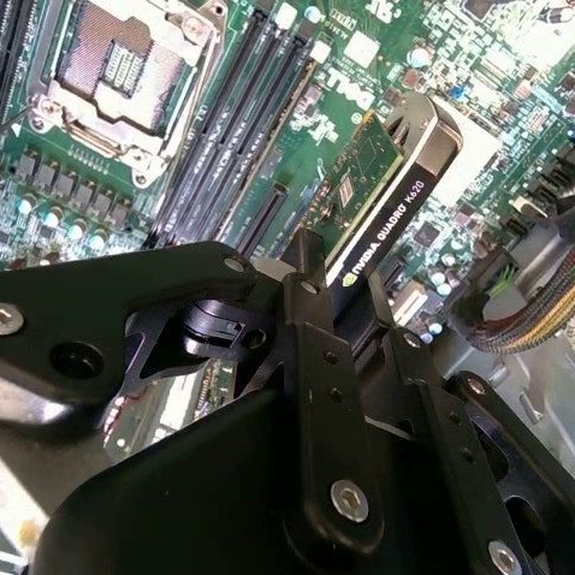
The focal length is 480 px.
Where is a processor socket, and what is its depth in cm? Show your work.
Location: (134, 63)
Endpoints: (57, 42), (197, 101)
Apparent size = √((197 − 57)² + (101 − 42)²) = 152 px
Real size ≈ 6.9 cm
Depth = focal length × real size / apparent size = 480 × 6.9 / 152 = 21.8 cm
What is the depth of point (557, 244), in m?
0.253
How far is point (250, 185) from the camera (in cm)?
26.0
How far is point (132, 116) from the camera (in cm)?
23.9
